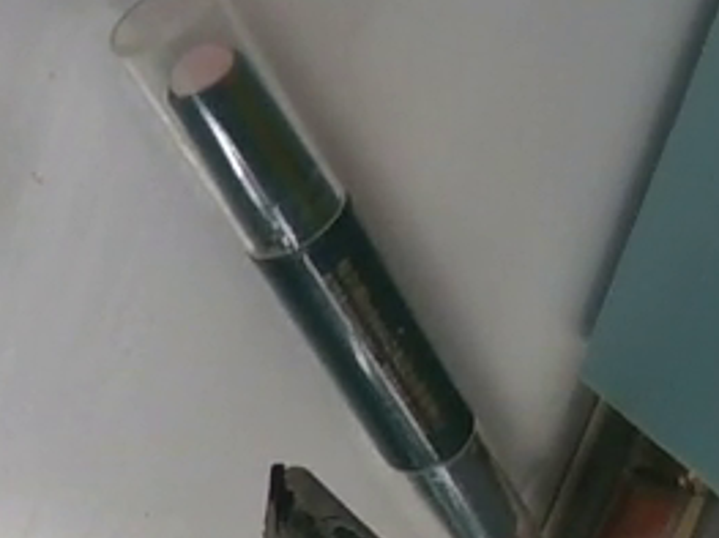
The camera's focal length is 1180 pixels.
the surface at (28, 269) depth value:
16.4cm
distance camera to the dark pencil at (323, 279):
17.6cm
the surface at (665, 380) vs the surface at (45, 271) nearer camera:
The surface at (45, 271)
